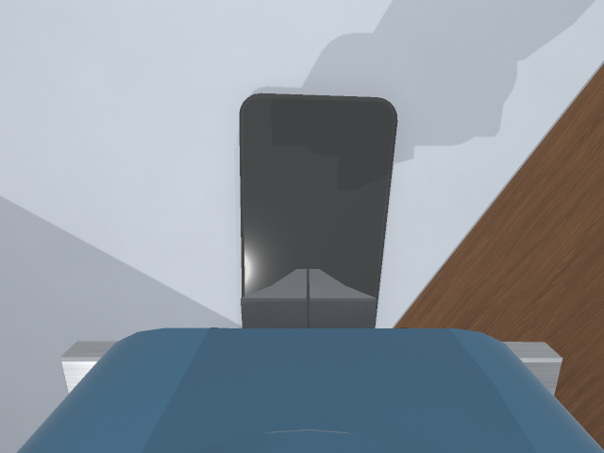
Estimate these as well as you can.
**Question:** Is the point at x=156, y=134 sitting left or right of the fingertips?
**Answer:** left

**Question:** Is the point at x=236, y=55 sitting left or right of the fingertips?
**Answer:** left

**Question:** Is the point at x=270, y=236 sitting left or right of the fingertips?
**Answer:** left

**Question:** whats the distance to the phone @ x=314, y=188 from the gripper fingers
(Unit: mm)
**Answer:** 56mm

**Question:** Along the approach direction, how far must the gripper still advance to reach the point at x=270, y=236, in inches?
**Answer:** 2in

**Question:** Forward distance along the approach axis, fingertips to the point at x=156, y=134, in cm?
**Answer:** 6cm

